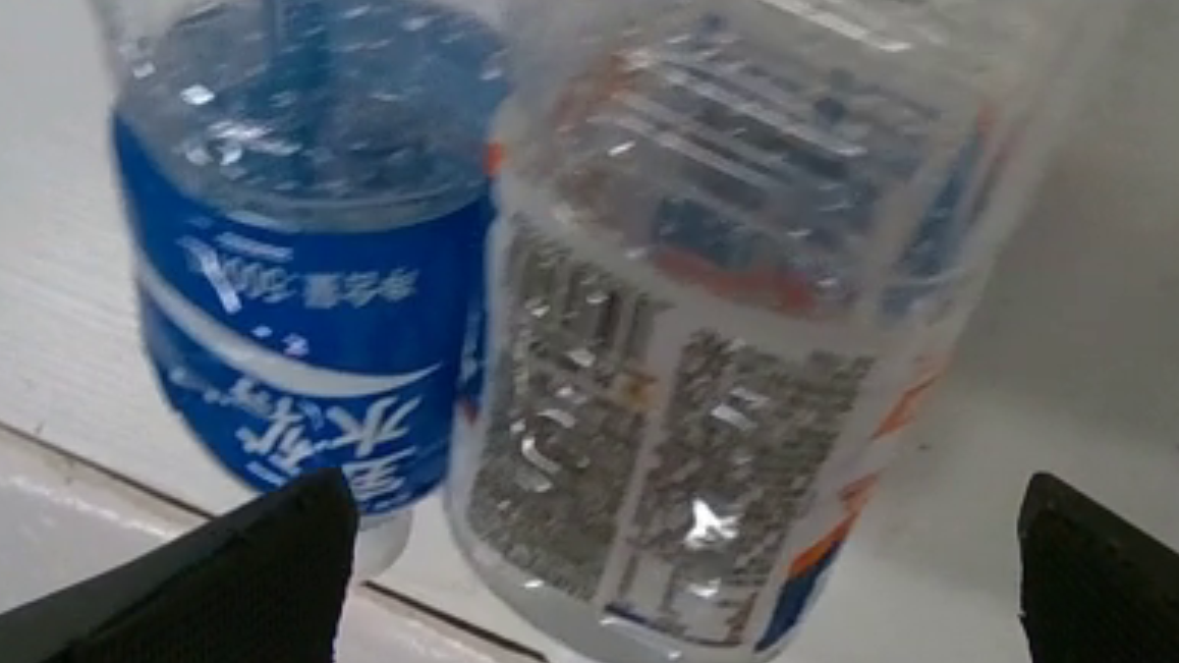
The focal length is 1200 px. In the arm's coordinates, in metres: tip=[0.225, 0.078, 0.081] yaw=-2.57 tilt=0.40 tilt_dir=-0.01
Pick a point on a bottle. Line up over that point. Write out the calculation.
Bottle: at (688, 429)
Going straight down, the gripper lands at: (706, 455)
Gap right in the image ≈ -0.003 m
Gap up in the image ≈ 0.004 m
Image right, in the arm's axes = (cos(yaw), sin(yaw)) = (cos(-2.57), sin(-2.57)) = (-0.841, -0.541)
Image up, in the arm's axes = (-sin(yaw), cos(yaw)) = (0.541, -0.841)
Move = gap right * image right + gap up * image up = -0.003 * (-0.841, -0.541) + 0.004 * (0.541, -0.841) = (0.005, -0.002) m
New position = tip + move = (0.225, 0.078) + (0.005, -0.002) = (0.230, 0.076) m
Distance to move = sqrt(0.005^2 + (-0.002)^2) = 0.005 m
Lined up before the move (within 0.02 m)? 0.005 < 0.02, so yes
